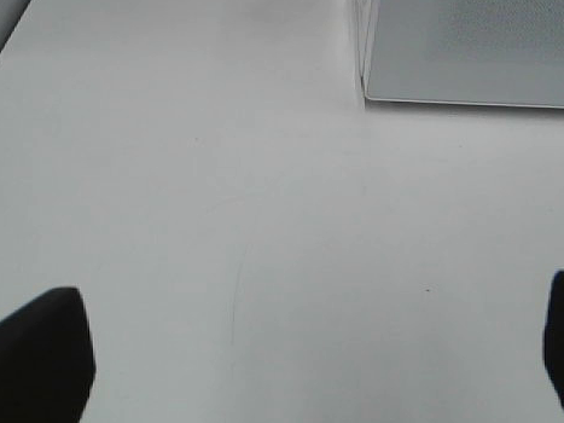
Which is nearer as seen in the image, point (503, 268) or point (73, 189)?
point (503, 268)

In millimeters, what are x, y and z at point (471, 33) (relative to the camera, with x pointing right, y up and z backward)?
(151, 142, -465)

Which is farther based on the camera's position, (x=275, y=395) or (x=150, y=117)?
(x=150, y=117)

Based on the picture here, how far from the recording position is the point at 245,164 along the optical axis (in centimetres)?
49.6

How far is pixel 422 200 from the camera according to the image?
471 millimetres

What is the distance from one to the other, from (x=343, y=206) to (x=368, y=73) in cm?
12.1

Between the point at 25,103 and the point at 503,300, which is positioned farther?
the point at 25,103

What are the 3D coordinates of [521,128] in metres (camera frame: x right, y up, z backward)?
(0.214, 0.074, -0.523)

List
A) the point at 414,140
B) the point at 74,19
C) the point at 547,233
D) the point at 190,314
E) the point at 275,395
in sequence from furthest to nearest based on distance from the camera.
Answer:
the point at 74,19 → the point at 414,140 → the point at 547,233 → the point at 190,314 → the point at 275,395

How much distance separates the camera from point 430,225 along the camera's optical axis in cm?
45.6

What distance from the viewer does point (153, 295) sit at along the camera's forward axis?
41.7 centimetres

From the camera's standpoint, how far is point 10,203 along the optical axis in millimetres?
470

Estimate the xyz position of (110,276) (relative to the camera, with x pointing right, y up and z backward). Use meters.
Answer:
(-0.119, -0.045, -0.427)

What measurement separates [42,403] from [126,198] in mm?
379

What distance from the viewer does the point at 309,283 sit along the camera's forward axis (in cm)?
42.3

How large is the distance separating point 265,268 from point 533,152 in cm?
25.7

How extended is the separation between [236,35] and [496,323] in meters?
0.382

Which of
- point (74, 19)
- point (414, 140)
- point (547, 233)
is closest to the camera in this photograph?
point (547, 233)

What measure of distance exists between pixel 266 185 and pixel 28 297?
18.7 cm

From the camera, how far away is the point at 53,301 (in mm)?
110

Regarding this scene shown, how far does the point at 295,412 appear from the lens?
365mm

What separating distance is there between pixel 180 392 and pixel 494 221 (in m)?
0.263

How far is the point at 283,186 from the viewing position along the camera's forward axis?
1.576 ft
